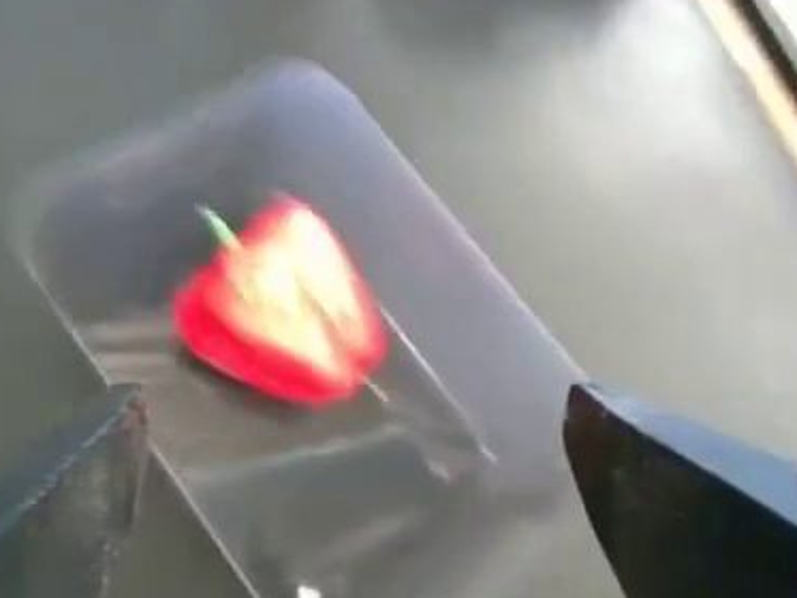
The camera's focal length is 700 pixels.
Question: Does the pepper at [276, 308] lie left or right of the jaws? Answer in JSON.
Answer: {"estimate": "left"}

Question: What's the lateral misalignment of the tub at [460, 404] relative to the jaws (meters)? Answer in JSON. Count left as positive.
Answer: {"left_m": -0.057}

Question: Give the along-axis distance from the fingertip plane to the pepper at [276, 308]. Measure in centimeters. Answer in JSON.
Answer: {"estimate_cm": 14.0}

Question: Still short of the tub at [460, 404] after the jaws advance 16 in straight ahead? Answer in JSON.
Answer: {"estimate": false}

